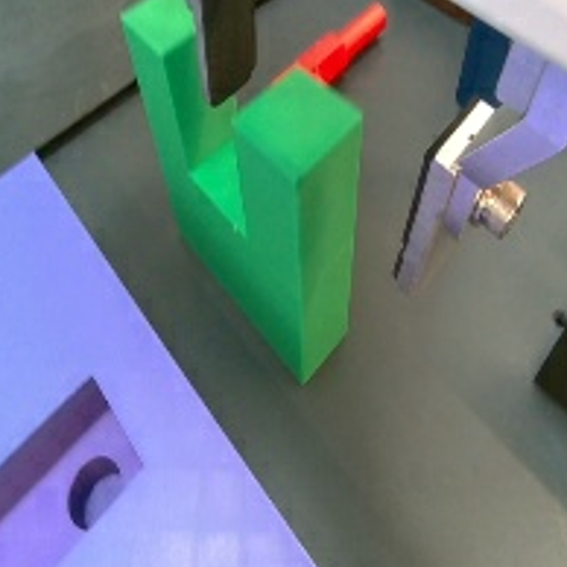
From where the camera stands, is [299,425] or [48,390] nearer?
[48,390]

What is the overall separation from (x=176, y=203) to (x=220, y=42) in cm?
11.4

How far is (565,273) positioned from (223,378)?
176mm

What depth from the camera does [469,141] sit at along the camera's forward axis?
0.348 feet

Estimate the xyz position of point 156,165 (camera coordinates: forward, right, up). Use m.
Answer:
(0.283, -0.079, 0.056)

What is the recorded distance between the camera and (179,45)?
16.6cm

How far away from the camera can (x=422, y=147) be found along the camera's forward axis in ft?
0.906

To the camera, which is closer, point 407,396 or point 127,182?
point 407,396

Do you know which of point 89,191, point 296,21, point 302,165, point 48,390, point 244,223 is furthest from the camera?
point 296,21

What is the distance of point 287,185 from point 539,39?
3.14 inches

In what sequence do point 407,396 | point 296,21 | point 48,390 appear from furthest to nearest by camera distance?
point 296,21, point 407,396, point 48,390

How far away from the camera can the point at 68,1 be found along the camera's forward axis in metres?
0.288

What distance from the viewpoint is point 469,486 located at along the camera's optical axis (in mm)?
189

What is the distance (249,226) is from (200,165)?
0.044 meters

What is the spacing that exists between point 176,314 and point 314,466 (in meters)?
0.090

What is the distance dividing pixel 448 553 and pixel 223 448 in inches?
3.81

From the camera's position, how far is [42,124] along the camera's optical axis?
11.25 inches

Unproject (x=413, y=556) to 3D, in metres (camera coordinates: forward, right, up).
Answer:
(0.178, 0.050, -0.079)

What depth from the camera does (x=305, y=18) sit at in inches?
13.58

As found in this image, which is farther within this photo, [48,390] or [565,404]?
[565,404]

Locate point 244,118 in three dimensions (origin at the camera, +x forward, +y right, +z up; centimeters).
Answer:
(14.4, -1.3, 3.9)

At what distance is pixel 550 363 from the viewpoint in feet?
0.632

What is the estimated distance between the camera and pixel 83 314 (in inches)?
6.72
